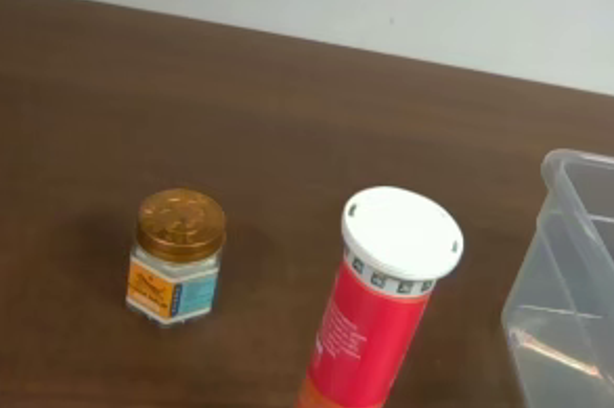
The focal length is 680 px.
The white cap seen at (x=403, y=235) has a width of 33 millimetres.
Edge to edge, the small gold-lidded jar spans 38 millimetres.
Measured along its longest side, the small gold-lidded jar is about 62 millimetres.
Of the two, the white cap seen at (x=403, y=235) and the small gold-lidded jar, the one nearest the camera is the white cap.
